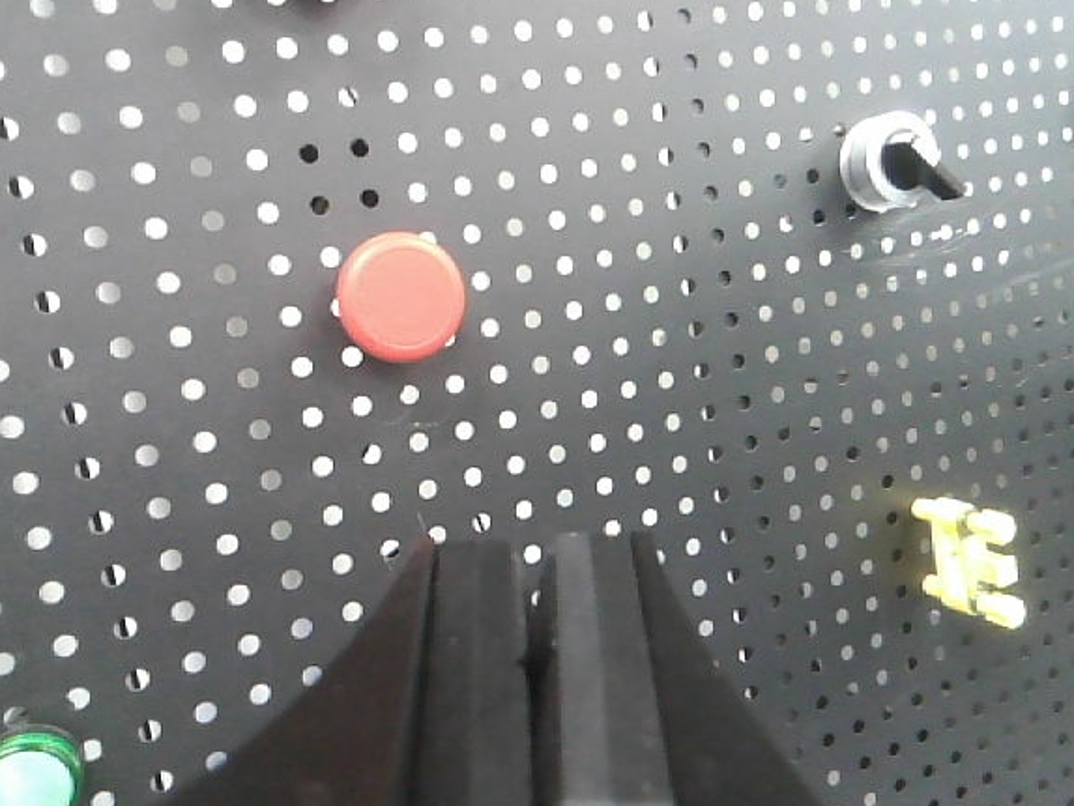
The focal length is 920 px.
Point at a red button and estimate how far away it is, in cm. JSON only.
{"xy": [399, 294], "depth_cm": 27.9}
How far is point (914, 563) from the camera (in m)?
0.391
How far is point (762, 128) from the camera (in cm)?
35.2
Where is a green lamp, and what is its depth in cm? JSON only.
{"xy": [27, 784], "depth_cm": 24.8}
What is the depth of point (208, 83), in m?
0.274
